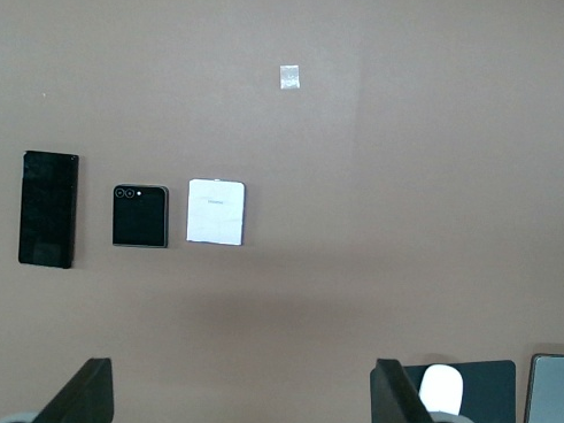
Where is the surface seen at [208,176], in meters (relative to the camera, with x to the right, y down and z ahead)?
(-0.100, -0.047, 0.600)

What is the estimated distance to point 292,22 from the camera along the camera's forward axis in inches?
22.34

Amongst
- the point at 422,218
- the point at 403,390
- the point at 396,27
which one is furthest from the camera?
the point at 422,218

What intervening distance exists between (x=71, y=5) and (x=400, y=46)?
1.410 ft

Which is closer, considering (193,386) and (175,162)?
(175,162)

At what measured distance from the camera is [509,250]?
614 mm

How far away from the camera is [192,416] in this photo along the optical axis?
645mm

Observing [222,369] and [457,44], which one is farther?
[222,369]

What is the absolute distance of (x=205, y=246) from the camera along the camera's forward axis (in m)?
0.61

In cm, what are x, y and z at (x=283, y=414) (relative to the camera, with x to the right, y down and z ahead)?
(0.1, 29.2, 64.5)

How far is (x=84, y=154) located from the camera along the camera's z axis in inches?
23.41

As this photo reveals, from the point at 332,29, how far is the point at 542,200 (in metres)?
0.36

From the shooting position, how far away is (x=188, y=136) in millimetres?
592

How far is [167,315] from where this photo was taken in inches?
24.56

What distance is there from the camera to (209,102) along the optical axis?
584 mm

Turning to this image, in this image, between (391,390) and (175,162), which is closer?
(391,390)

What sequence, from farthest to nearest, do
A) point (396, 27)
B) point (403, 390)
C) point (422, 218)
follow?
point (422, 218), point (396, 27), point (403, 390)

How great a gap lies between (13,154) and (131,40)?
0.737ft

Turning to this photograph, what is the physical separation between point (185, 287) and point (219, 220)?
0.358ft

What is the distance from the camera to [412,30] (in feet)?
1.87

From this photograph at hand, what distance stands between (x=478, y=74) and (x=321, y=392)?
0.48 meters

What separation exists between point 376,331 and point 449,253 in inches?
5.84

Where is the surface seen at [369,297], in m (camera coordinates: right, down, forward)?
(0.121, 0.118, 0.622)
